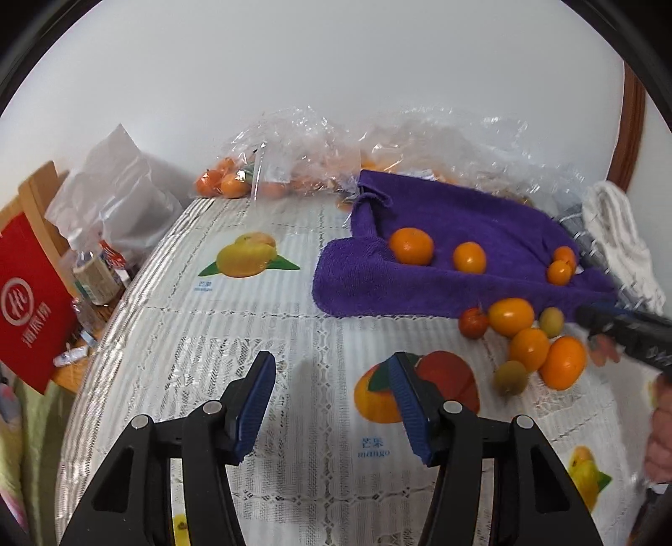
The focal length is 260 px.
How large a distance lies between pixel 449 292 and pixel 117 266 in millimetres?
441

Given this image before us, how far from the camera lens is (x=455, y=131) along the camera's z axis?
12.98 inches

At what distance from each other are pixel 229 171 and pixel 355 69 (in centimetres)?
25.4

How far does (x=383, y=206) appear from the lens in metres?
0.252

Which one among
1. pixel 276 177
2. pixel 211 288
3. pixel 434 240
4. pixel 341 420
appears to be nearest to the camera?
pixel 341 420

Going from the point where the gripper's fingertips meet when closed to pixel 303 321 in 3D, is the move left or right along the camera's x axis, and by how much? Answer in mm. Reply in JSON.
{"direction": "left", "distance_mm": 20}

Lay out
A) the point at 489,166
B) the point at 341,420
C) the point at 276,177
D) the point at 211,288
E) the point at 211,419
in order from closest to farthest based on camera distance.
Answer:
the point at 211,419 < the point at 341,420 < the point at 211,288 < the point at 276,177 < the point at 489,166

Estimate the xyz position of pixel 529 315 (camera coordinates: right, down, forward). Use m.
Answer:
(0.153, 0.019, 0.158)

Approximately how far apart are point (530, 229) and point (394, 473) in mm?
379

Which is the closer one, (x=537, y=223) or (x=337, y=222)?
(x=337, y=222)

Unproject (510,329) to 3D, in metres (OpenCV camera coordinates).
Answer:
(0.134, 0.029, 0.160)

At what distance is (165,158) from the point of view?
0.376 m

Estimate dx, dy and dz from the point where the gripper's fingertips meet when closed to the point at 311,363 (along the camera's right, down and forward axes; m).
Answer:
(-0.013, 0.010, 0.023)

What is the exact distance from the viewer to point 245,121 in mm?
348

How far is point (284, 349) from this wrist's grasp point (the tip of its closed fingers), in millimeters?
43

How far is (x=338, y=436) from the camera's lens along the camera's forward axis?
0.121m

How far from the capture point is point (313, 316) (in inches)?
7.11

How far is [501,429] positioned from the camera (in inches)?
2.52

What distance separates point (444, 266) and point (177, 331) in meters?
0.231

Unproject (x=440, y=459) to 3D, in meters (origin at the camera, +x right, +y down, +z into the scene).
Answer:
(0.032, 0.051, 0.061)

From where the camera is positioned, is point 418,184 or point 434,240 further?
point 418,184

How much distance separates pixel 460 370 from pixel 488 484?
3.18 inches

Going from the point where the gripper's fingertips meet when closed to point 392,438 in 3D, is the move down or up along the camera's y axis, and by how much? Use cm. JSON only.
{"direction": "down", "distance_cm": 4.5}

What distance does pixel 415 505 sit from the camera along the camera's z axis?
0.303ft

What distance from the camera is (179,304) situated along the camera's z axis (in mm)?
178

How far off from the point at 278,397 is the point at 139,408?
9.3cm

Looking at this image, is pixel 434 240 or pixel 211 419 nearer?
pixel 211 419
